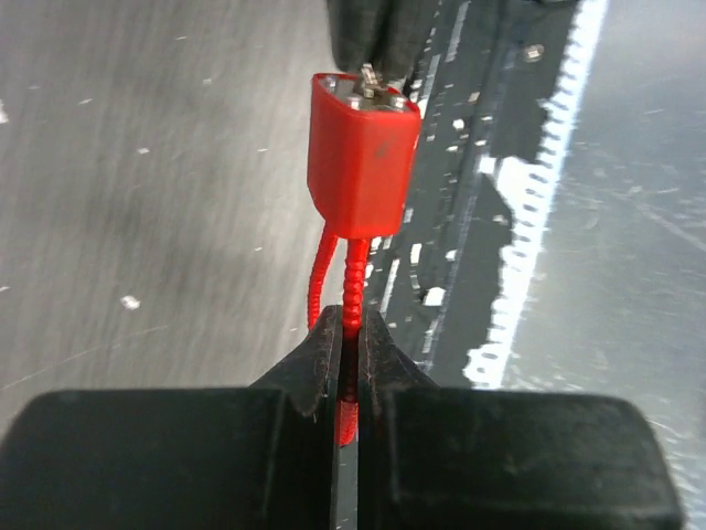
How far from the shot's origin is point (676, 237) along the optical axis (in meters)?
0.36

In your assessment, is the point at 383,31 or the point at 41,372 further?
the point at 41,372

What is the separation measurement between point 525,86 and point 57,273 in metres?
0.30

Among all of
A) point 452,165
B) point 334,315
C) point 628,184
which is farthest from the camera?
point 628,184

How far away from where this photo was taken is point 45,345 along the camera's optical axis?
0.22 m

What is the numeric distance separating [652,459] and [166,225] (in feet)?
0.77

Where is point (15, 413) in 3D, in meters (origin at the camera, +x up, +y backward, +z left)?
(-0.074, -0.216, 0.170)

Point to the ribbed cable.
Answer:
[354, 276]

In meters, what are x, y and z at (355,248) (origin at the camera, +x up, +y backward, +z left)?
(0.005, -0.112, -0.001)

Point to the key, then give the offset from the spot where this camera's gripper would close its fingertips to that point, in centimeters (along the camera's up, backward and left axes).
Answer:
(372, 80), offset (5.6, 5.9, -0.6)

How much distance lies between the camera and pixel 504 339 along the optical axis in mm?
314

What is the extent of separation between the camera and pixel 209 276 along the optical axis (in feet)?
0.79

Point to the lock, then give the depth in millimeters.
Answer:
(362, 155), 88 millimeters

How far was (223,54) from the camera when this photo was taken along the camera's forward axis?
0.23 metres

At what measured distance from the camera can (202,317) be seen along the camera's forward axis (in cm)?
24.1

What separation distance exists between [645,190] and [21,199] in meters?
0.42

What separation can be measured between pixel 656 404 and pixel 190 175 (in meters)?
0.43

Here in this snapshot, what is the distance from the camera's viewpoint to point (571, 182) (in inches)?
12.49

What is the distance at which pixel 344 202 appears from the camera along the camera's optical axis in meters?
0.10

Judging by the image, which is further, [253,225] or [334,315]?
[253,225]
